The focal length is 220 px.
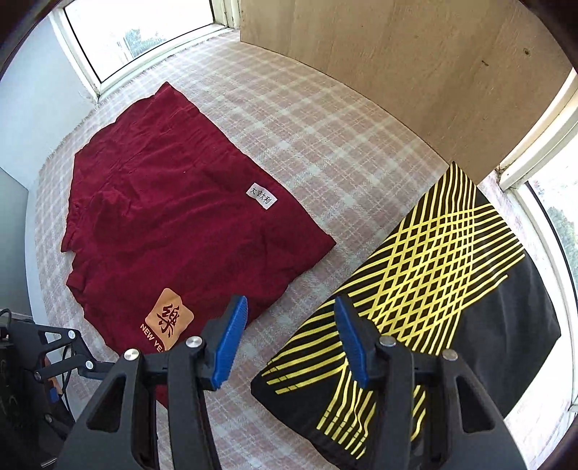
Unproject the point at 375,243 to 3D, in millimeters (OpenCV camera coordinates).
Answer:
(89, 3, 220)

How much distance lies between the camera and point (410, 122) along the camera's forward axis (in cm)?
21.4

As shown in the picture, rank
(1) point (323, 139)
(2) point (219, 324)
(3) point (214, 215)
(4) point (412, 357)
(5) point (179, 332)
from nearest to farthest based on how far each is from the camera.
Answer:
(4) point (412, 357) → (2) point (219, 324) → (5) point (179, 332) → (3) point (214, 215) → (1) point (323, 139)

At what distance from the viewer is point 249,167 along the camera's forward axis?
0.246m

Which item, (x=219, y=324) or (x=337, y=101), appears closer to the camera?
(x=219, y=324)

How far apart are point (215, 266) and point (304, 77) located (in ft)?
1.092

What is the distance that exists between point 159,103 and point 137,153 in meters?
0.111

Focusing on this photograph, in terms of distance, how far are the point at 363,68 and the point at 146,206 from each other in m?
0.327

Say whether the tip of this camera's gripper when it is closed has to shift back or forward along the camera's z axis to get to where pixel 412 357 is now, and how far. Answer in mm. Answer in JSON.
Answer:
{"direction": "back", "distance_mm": 66}

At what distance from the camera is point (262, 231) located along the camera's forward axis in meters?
0.223

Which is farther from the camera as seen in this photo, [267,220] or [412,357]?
[267,220]

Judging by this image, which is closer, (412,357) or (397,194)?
(412,357)

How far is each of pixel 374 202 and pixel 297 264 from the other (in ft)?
0.364

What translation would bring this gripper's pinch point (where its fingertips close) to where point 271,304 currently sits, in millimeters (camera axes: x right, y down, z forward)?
(-18, 23, 72)

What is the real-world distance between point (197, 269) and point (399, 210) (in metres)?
0.230

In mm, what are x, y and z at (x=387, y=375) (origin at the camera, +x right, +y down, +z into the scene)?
(33, 45, 59)

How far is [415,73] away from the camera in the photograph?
16.5 centimetres

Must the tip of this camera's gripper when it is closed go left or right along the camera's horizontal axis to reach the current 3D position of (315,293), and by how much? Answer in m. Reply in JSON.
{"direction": "right", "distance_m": 0.024}

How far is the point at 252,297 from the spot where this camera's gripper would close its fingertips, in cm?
8.4

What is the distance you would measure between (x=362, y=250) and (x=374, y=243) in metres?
0.016

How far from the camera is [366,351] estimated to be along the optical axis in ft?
0.236

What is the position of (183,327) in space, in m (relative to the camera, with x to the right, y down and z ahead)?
(-0.106, 0.086, 0.193)

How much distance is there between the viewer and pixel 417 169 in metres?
0.252

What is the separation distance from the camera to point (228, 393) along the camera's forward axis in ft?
0.566

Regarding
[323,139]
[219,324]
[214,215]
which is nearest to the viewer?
[219,324]

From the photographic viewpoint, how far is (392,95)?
0.210m

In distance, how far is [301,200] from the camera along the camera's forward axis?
0.771ft
